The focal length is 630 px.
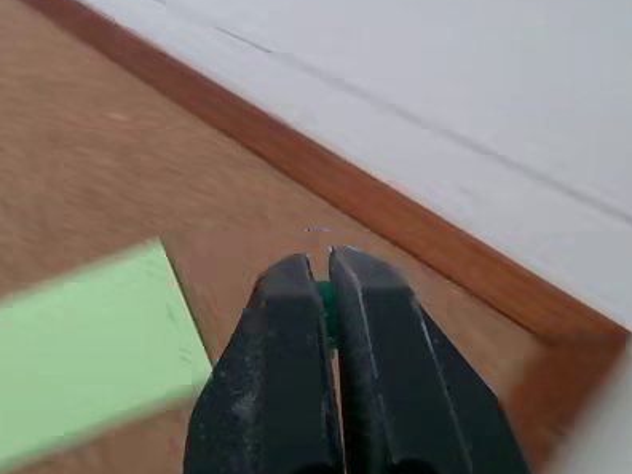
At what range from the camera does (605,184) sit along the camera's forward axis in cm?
23.0

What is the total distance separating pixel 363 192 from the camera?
0.684 feet

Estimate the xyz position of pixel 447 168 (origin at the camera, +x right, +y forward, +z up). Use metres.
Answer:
(0.048, 0.233, 0.025)

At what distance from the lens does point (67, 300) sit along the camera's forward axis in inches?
7.10

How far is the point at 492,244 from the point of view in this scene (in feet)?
0.686

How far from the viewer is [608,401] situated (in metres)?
0.175

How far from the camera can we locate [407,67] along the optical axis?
0.892ft

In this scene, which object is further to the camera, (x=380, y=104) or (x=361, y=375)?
(x=380, y=104)

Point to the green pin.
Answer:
(324, 292)

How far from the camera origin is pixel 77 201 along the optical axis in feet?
0.675

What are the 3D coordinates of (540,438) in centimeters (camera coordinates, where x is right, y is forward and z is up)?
(5.3, 15.6, -4.8)

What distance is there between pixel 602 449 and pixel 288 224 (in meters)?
0.105

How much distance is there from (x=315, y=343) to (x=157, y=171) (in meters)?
0.157

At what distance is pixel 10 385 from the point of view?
0.536ft

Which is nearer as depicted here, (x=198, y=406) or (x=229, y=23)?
(x=198, y=406)

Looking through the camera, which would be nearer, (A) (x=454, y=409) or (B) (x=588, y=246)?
(A) (x=454, y=409)

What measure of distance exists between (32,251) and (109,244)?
2.5 cm

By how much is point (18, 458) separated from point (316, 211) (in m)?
0.111
